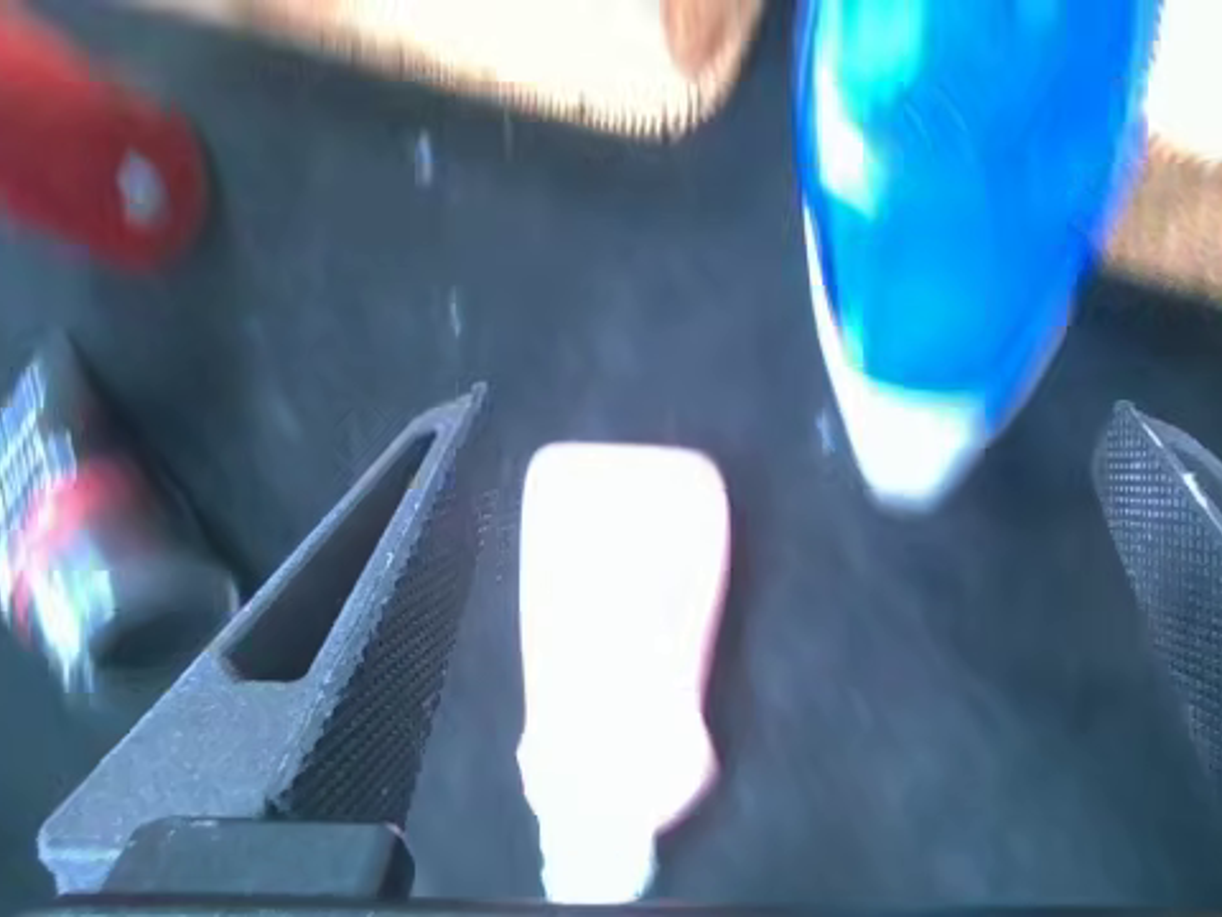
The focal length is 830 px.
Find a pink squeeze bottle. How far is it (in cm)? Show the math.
Position in the image: (625, 508)
Endpoints: (526, 672), (707, 675)
Span in the image = sqrt((707 - 526)**2 + (675 - 672)**2) = 181 px
Real span ~ 4.8 cm
Distance from the camera = focal length * real span / span in the image = 830 * 4.8 / 181 = 22.0 cm
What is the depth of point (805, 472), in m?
0.234
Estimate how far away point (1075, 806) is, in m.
0.211
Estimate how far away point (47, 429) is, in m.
0.263
